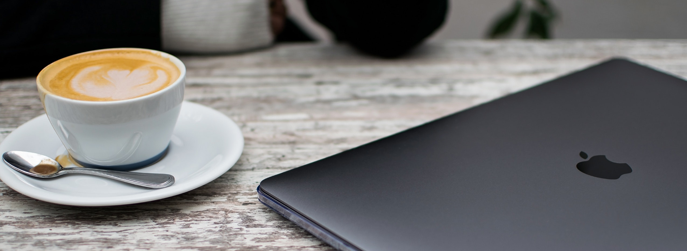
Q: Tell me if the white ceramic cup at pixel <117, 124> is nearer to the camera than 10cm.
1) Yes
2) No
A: 2
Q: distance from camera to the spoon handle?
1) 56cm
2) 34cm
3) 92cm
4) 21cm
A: 2
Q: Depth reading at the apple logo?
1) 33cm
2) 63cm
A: 1
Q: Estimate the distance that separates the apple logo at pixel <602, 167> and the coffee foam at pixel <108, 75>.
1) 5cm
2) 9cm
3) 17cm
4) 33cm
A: 4
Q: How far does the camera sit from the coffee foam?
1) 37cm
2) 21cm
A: 1
